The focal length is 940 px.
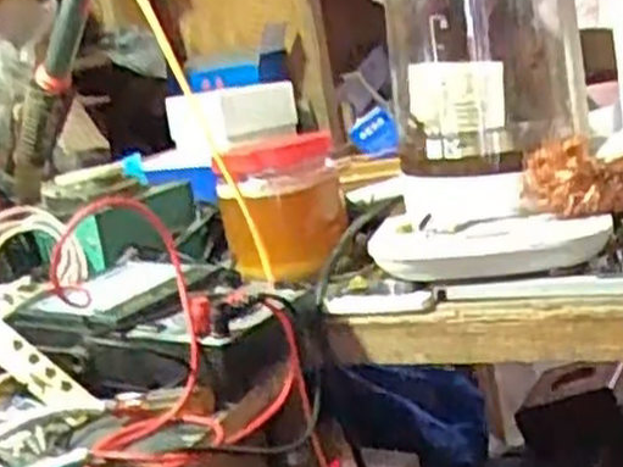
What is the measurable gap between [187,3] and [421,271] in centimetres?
68.9

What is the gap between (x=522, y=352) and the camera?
23.13 inches

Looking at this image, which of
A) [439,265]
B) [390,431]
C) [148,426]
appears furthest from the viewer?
[390,431]

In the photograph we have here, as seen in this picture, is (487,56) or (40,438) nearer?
(40,438)

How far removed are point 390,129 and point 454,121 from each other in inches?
3.30

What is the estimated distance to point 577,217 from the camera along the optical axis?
632mm

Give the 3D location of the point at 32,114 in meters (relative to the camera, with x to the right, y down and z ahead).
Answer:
(-0.219, -0.095, 0.765)

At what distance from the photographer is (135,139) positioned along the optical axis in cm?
123.4

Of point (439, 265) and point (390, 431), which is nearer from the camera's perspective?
point (439, 265)

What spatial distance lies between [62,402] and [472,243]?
277 millimetres

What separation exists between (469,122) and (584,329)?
0.44 m

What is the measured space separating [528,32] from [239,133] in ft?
0.95

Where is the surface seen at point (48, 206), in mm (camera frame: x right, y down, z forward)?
(-210, -22, 777)

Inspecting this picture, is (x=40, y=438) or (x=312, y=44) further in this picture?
(x=312, y=44)

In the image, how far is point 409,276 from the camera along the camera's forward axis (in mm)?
625

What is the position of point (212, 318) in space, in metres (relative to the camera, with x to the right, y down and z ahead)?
(-0.057, 0.050, 0.555)

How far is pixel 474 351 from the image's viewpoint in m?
0.60

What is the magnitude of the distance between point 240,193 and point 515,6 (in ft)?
0.86

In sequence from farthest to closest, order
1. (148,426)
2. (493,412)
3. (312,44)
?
(312,44) → (493,412) → (148,426)

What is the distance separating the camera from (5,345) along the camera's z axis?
599mm

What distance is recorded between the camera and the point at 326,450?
2.237ft

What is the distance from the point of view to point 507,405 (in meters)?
1.05

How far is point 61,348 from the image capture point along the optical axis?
600mm
